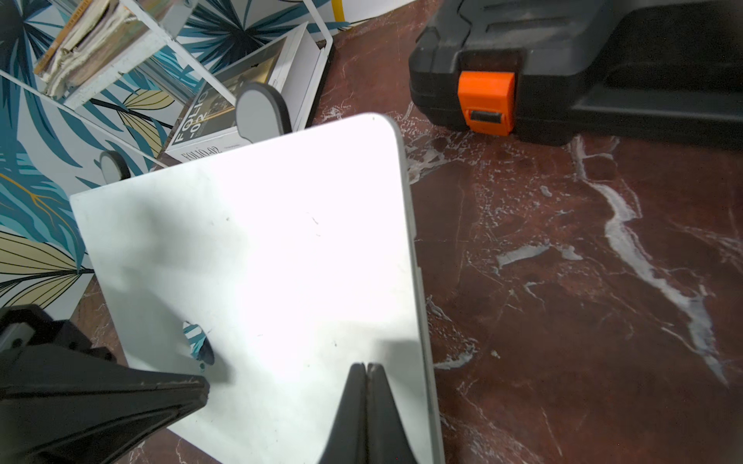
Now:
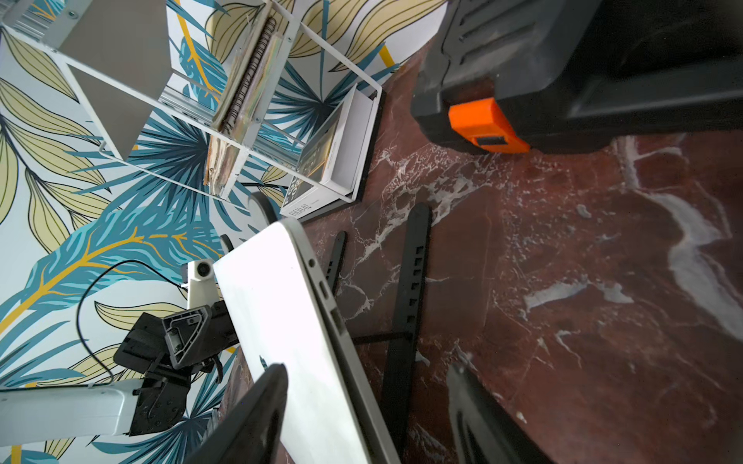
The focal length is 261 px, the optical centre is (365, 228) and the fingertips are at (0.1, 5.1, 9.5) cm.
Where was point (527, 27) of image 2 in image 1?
[562, 18]
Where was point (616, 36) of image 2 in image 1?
[615, 54]
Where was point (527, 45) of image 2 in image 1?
[565, 33]
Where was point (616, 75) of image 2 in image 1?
[607, 84]
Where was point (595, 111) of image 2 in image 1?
[594, 107]
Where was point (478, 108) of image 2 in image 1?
[494, 80]
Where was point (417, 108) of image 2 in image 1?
[423, 63]
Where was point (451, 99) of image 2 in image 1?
[465, 64]
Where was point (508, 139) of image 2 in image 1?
[504, 118]
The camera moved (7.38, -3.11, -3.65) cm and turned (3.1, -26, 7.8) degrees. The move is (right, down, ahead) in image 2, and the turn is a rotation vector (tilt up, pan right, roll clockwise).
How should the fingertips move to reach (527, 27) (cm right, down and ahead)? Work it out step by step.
Same point in image 1: (562, 18)
Lens distortion: small
Corrected for the turn = (562, 18) rotated by (-3.1, 26, -7.8) degrees = (782, -134)
Disparity in x = 782 - 527 = 255 px
Pixels from centre = 782 - 365 = 417 px
Depth = (focal length * move right - pixels from centre * move ahead) / disparity = (261 * 7.38 - 417 * (-3.65)) / 255 = (1926.18 - (-1522.05)) / 255 = 3448.23 / 255 = 13.5 cm
Right of the camera ~ 8.4 cm
Down from the camera ~ -9.7 cm
From the fingertips = (right, down, depth) - fingertips = (8.4, -9.7, 13.5) - (0.1, 5.1, 9.5) = (8.3, -14.8, 4.0) cm
Between the fingers? no
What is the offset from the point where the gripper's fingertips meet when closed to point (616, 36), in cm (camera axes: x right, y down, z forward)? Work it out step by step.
Same point in image 1: (615, 54)
Lens distortion: small
Corrected for the turn = (615, 54) rotated by (-3.1, 26, -7.8) degrees = (954, -148)
Disparity in x = 954 - 616 = 338 px
Pixels from centre = 954 - 365 = 589 px
Depth = (focal length * move right - pixels from centre * move ahead) / disparity = (261 * 7.38 - 589 * (-3.65)) / 338 = (1926.18 - (-2149.85)) / 338 = 4076.03 / 338 = 12.1 cm
Right of the camera ~ 11.7 cm
Down from the camera ~ -8.3 cm
From the fingertips = (right, down, depth) - fingertips = (11.7, -8.3, 12.1) - (0.1, 5.1, 9.5) = (11.6, -13.4, 2.6) cm
Between the fingers? no
